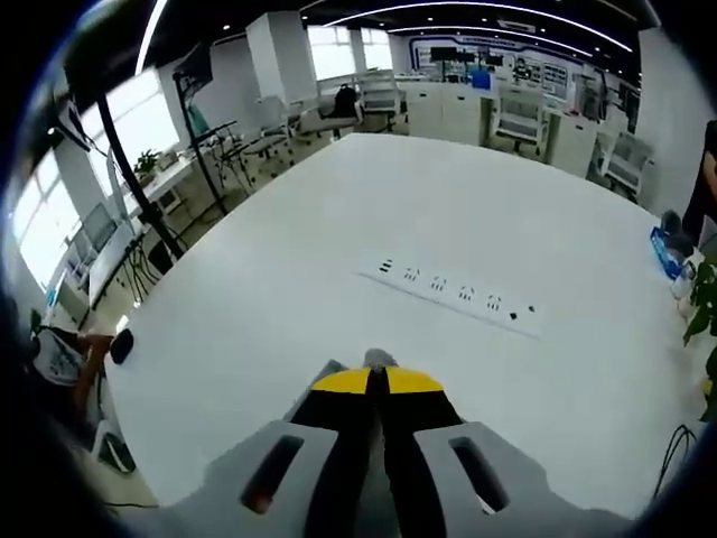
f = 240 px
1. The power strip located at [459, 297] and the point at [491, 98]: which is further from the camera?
point at [491, 98]
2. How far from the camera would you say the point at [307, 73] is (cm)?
351.0
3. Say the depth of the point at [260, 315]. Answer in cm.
33.2
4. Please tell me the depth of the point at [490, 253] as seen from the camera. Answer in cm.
35.6
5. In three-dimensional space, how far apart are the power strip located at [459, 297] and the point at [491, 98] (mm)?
2495
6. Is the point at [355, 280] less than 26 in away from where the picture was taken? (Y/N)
Y
